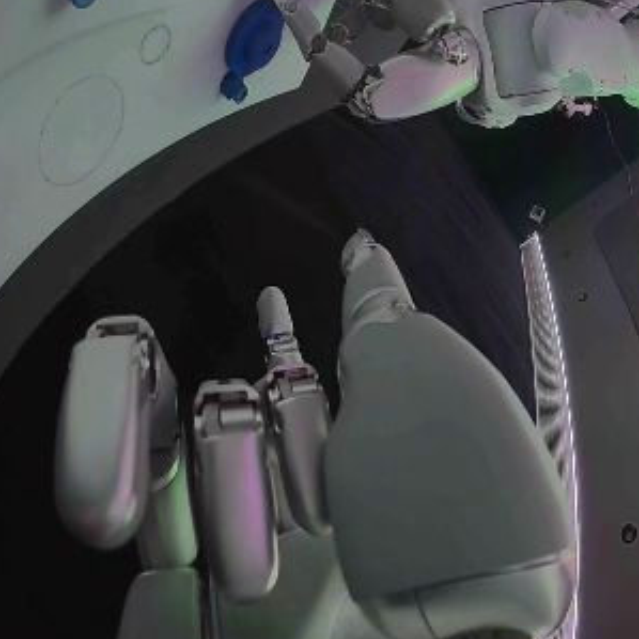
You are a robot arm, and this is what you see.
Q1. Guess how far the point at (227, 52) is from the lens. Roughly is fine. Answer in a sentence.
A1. The depth is 8 inches.

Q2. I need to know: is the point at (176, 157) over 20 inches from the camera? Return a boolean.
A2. False

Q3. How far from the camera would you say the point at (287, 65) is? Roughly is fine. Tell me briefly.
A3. Depth: 12 inches.

